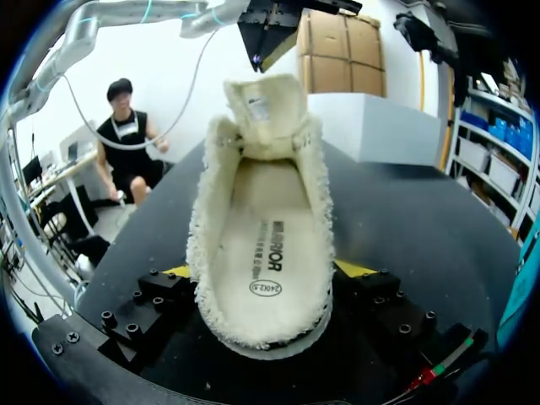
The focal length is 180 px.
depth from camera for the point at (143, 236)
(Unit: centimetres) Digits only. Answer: 15.9
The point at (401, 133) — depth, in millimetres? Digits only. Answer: 296
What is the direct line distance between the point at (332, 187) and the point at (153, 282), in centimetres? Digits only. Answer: 23.1
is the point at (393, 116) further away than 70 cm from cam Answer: No.
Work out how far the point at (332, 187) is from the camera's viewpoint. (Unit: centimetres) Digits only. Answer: 24.0
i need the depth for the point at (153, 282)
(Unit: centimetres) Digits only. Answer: 6.6
